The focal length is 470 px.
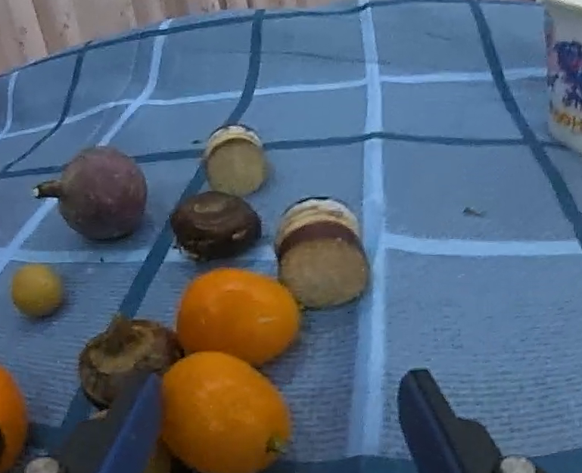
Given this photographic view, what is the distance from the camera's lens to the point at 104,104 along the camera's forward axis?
1.355ft

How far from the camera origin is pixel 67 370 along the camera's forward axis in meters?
0.166

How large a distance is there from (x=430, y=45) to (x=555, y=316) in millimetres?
285

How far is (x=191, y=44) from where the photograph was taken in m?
0.423

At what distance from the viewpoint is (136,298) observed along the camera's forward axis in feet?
0.641

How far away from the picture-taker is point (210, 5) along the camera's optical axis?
4.493 ft

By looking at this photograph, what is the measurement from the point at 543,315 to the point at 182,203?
159 millimetres

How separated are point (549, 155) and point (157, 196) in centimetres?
23.7

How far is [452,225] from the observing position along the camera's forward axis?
0.204m

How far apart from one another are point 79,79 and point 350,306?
422mm

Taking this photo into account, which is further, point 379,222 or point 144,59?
point 144,59

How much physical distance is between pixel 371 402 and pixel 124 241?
156mm

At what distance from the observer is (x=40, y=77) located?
461mm

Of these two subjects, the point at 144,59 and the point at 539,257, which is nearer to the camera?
the point at 539,257

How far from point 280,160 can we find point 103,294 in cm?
13.0

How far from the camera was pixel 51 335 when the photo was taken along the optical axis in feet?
0.599

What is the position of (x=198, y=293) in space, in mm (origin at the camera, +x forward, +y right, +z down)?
(150, -30, 19)

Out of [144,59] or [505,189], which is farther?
[144,59]

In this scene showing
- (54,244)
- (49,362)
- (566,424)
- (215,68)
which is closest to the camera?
(566,424)

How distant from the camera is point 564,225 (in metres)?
0.193

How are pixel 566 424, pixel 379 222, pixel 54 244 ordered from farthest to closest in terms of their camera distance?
pixel 54 244, pixel 379 222, pixel 566 424

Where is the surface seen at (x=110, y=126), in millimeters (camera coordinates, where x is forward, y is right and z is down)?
(365, -152, -95)

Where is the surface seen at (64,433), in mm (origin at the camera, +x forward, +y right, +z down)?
(141, -81, 70)
